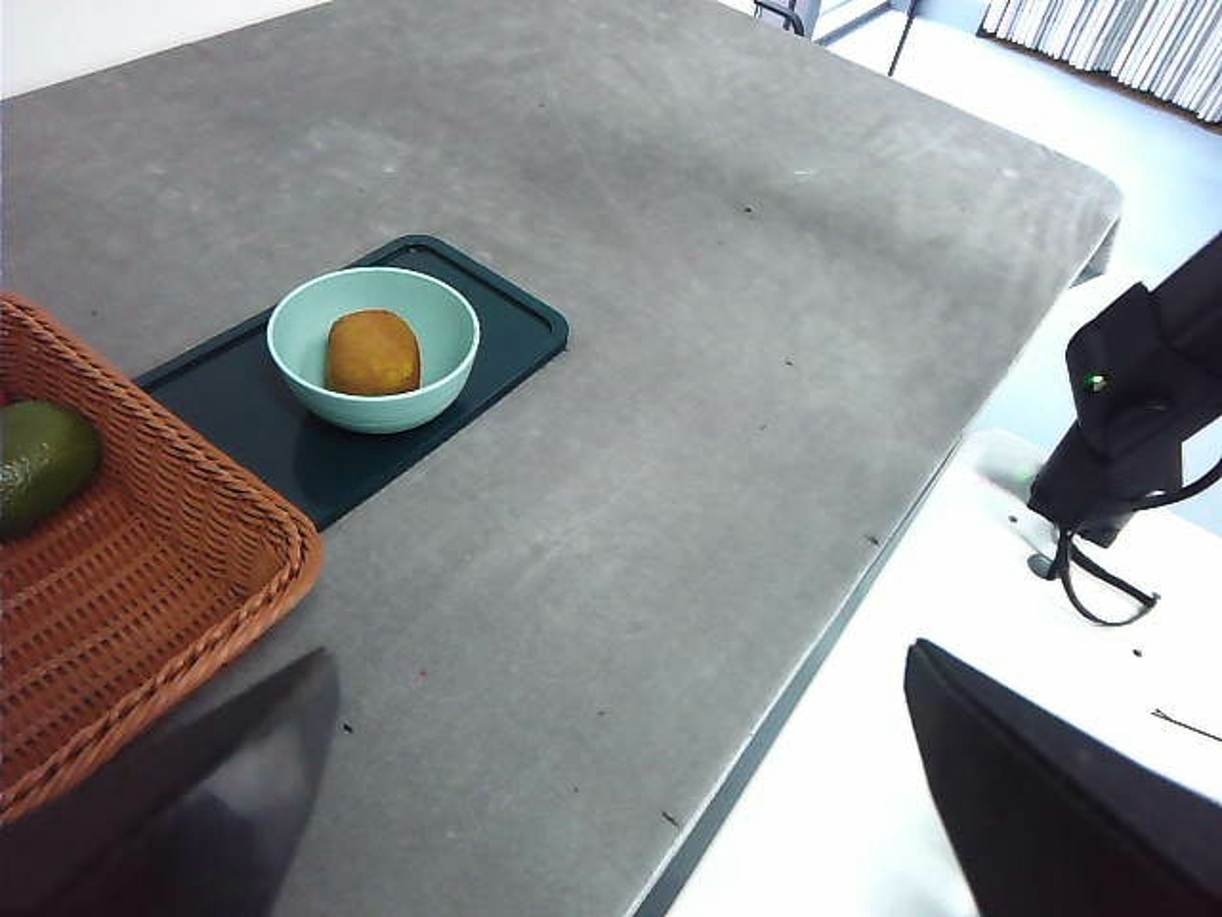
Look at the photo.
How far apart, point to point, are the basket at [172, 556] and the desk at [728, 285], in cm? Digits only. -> 44.0
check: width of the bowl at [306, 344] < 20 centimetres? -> Yep
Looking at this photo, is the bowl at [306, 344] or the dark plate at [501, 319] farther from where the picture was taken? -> dark plate
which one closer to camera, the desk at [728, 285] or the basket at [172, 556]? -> basket
